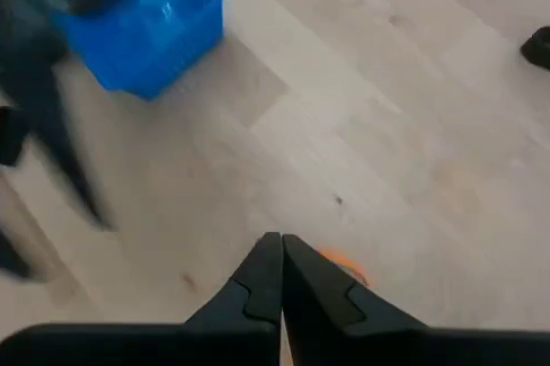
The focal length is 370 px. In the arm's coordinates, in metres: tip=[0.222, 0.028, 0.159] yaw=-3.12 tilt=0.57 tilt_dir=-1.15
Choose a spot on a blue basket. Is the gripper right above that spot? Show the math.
Blue basket: at (141, 39)
Where the gripper would land: (319, 247)
Gap right in the image ≈ -0.117 m
Gap up in the image ≈ 0.144 m
Image right, in the arm's axes = (cos(yaw), sin(yaw)) = (cos(-3.12), sin(-3.12)) = (-1.000, -0.022)
Image up, in the arm's axes = (-sin(yaw), cos(yaw)) = (0.022, -1.000)
Move = gap right × image right + gap up × image up = -0.117 × (-1.000, -0.022) + 0.144 × (0.022, -1.000) = (0.120, -0.141) m
Goal = tip + move = (0.222, 0.028) + (0.120, -0.141) = (0.342, -0.113) m
Distance to move = √(0.120² + (-0.141)²) = 0.185 m
Lined up (within 0.02 m)? 0.185 ≥ 0.02, so no
